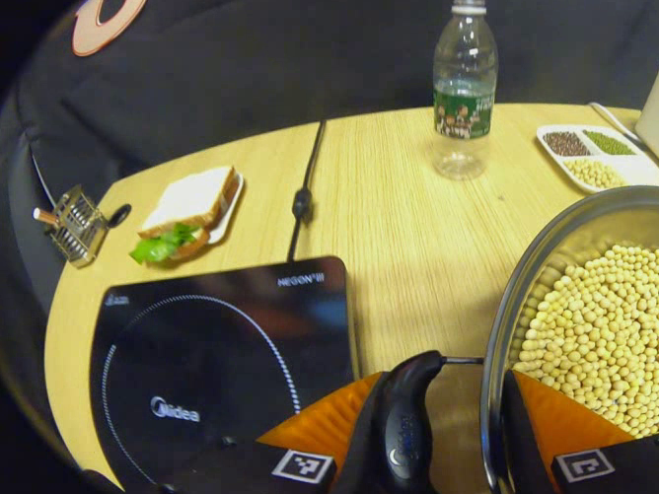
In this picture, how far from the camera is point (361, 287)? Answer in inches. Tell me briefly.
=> About 10.3 inches.
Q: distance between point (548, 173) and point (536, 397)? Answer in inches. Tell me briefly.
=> Approximately 12.9 inches.
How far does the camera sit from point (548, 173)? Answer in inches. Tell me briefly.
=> Roughly 11.8 inches from the viewpoint.
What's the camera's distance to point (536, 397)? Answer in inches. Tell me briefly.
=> The depth is 3.5 inches.
